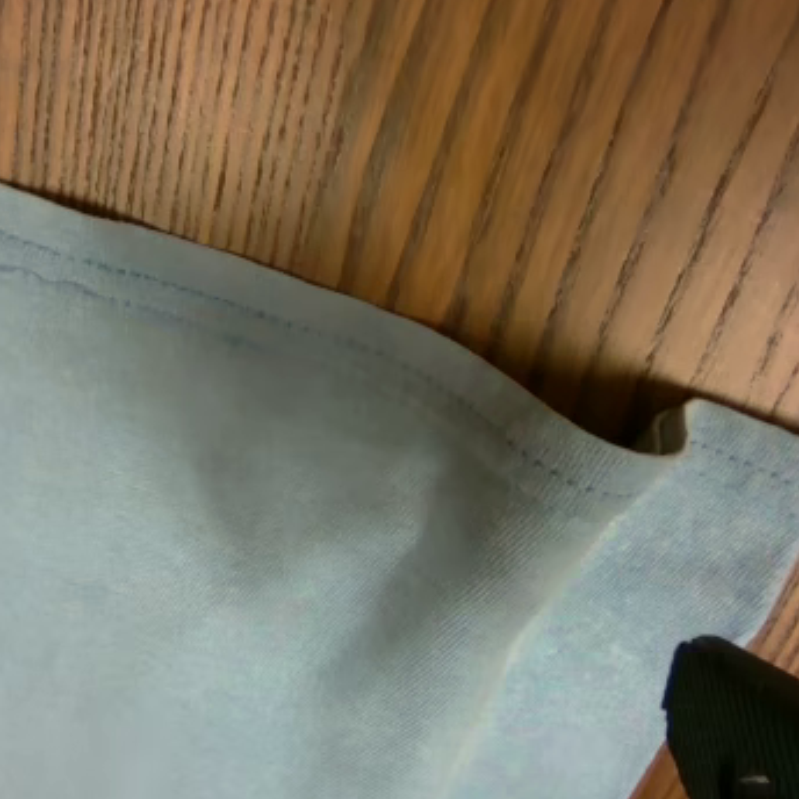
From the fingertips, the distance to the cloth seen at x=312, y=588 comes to 7.9 centimeters.
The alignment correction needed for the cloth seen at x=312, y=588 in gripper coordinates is 0.1 centimeters left and 4.0 centimeters down.
